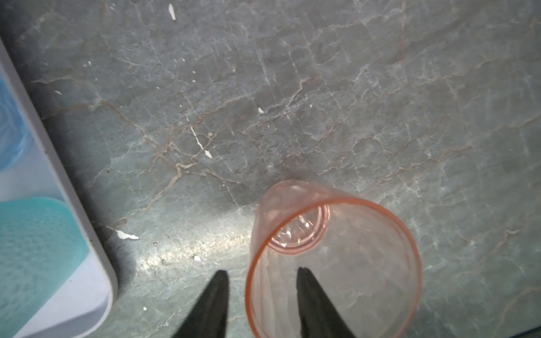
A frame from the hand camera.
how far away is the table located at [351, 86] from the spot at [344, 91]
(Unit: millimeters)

6mm

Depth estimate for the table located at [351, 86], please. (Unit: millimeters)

146mm

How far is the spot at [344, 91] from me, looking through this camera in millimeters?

146mm

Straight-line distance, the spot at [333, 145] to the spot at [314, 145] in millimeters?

15mm

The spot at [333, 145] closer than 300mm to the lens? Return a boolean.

true

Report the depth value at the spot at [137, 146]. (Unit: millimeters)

132mm

